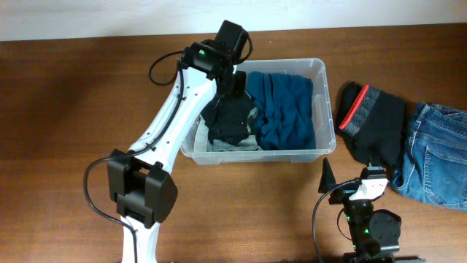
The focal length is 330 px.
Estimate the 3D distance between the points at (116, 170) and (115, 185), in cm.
3.6
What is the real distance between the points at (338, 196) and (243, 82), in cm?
31.6
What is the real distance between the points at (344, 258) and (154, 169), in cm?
49.3
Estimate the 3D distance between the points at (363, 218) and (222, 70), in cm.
41.2
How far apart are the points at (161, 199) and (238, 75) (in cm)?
35.6
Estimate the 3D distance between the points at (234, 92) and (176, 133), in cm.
26.4
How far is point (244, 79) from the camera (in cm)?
73.8
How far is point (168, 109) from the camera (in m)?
0.52
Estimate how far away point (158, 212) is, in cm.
50.6
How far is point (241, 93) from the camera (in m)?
0.74
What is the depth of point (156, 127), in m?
0.51
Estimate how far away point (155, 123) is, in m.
0.51
